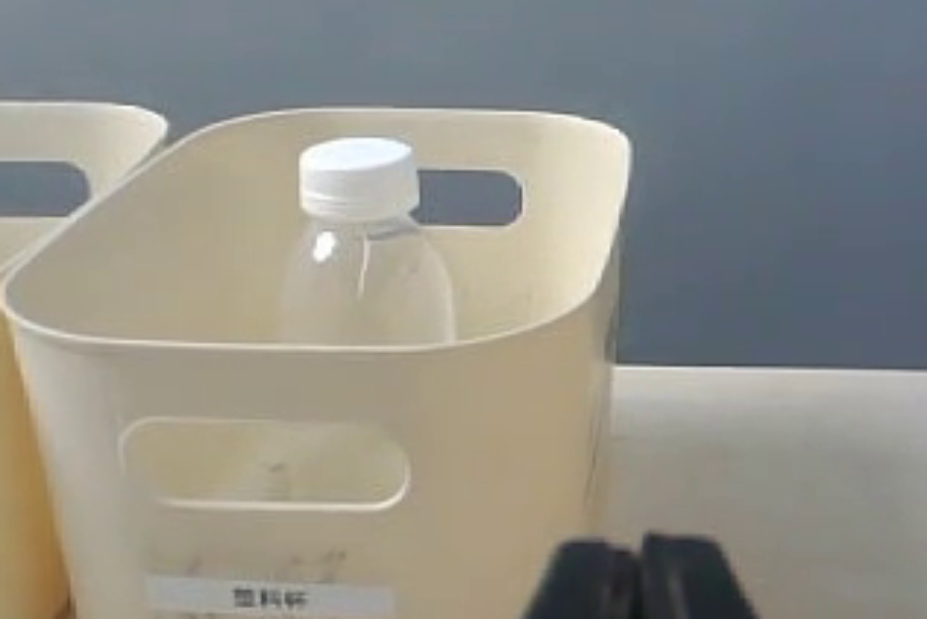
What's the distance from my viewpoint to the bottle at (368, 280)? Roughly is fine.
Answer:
50 cm.
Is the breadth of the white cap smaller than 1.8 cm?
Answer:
No.
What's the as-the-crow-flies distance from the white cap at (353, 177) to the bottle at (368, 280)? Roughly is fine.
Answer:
4 cm.
